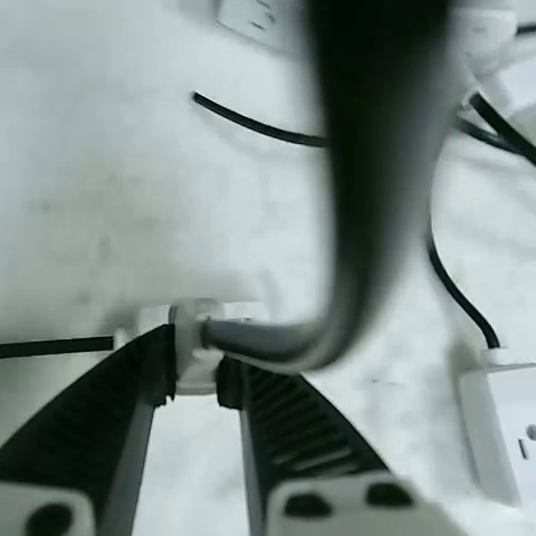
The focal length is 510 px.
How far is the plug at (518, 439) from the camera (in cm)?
17.1
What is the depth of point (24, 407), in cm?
18.9
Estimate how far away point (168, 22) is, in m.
0.236
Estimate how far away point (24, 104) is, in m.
0.220
